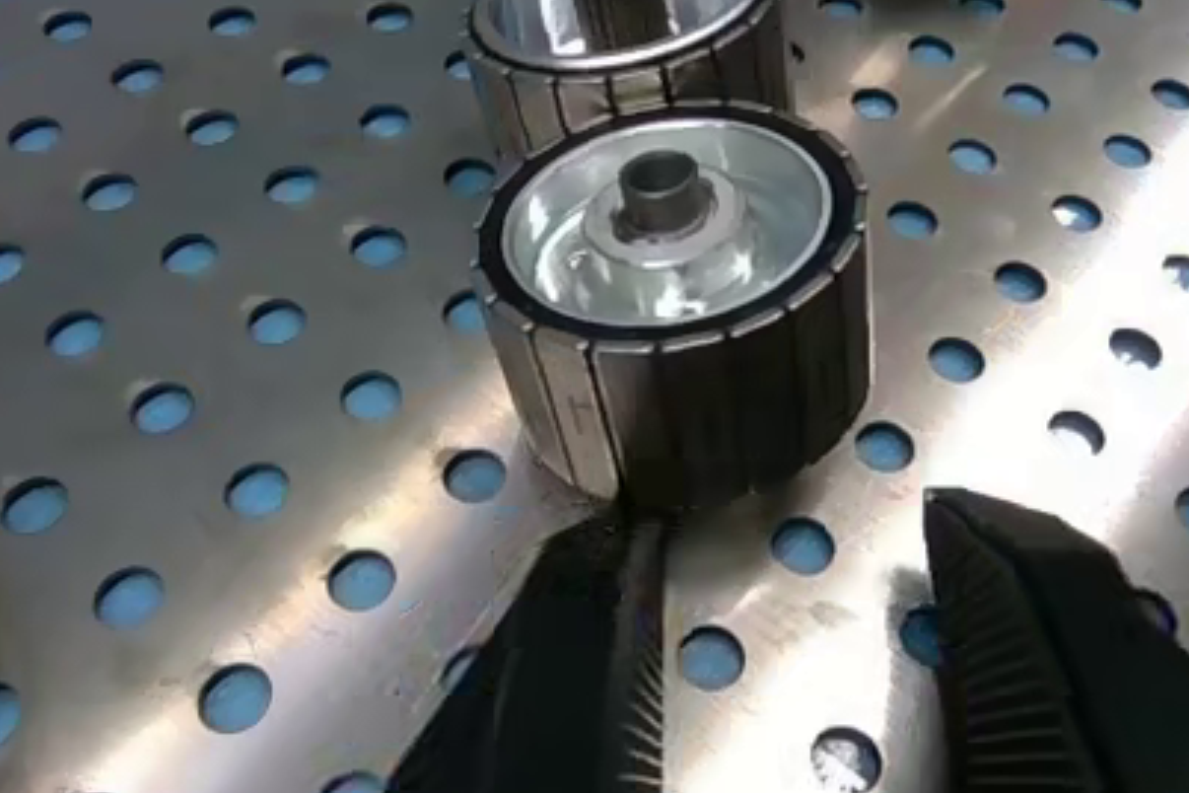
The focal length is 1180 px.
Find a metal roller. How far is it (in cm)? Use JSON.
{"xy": [672, 258], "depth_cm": 10.9}
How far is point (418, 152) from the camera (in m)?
0.159
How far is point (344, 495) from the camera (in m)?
0.128
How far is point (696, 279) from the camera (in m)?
0.108
